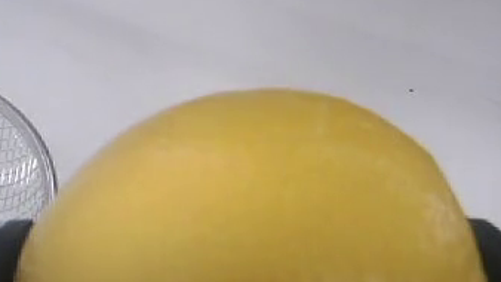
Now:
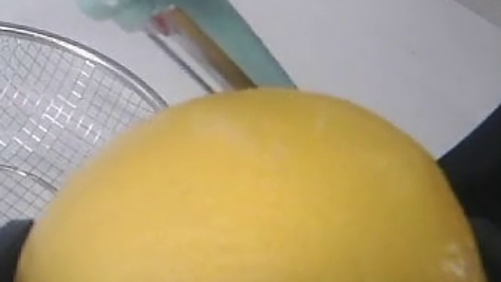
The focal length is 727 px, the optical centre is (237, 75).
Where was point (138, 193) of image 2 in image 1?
moved
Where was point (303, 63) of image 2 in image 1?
[154, 13]
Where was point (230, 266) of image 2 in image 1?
moved
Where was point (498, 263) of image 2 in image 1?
on the gripper
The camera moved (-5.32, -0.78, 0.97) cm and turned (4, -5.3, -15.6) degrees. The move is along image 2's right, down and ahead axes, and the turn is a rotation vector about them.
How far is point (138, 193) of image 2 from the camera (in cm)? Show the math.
In image 1: it moved, so can't triangulate
Estimated depth ≈ 9.1 cm
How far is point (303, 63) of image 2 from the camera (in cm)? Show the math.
In image 1: (154, 13)
Lens distortion: small
Without the rotation = (154, 13) rotated by (-4, 5.3, 15.6) degrees = (234, 53)
Parallax in x = 234 - 303 = -69 px
Pixels from centre = 234 - 237 = -3 px
Depth = (focal length × move right - pixels from centre × move ahead) / parallax = (727 × (-5.32) - (-3) × 0.97) / (-69) = (-3867.64 - (-2.91)) / (-69) = -3864.73 / (-69) = 56.0 cm
